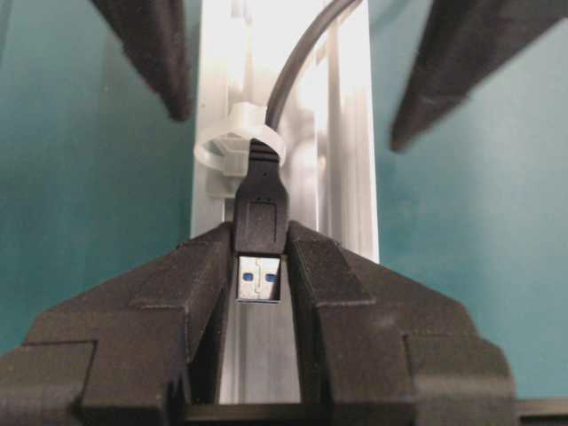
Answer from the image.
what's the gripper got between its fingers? a black usb plug on a cable
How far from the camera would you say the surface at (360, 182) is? 7.2 inches
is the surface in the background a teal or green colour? yes, it is
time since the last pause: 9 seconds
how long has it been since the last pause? 9 seconds
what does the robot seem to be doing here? it seems to be handling a cable by its plug, maybe to plug it in or unplug it.
